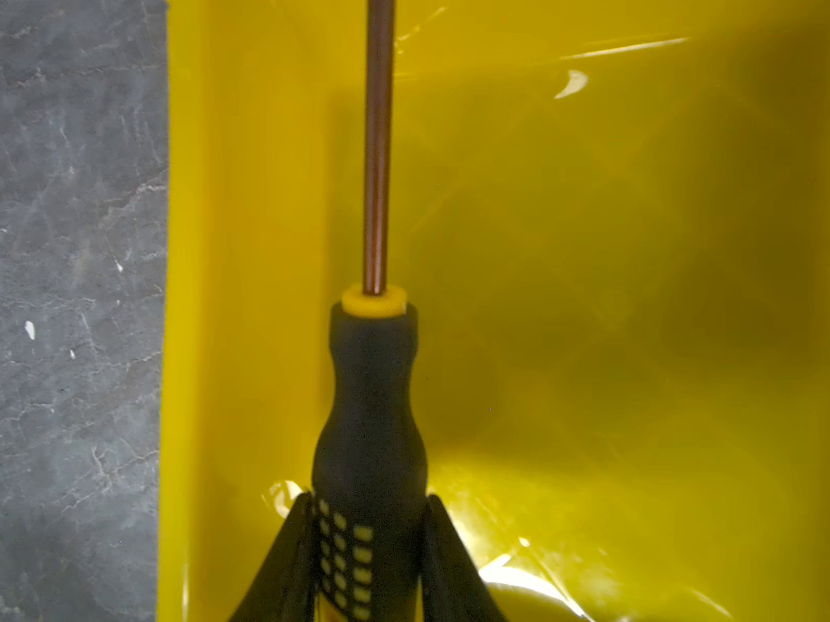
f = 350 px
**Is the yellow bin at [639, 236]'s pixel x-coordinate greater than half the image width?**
Yes

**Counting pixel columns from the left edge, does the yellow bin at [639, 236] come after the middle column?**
Yes

